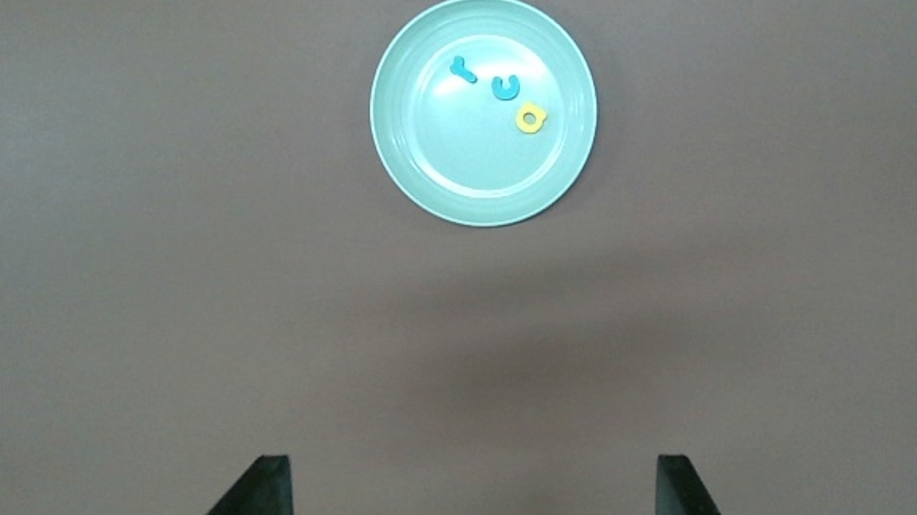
range to the green plate seen at (463, 149) from gripper tips (cm) ... 42.0
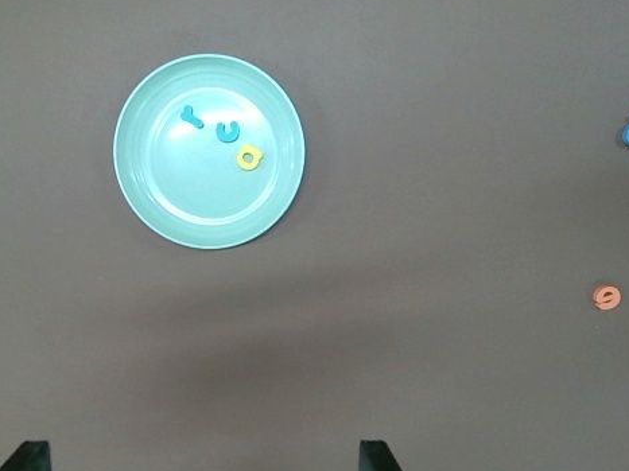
range to the green plate seen at (186, 185) from gripper tips (cm) ... 42.1
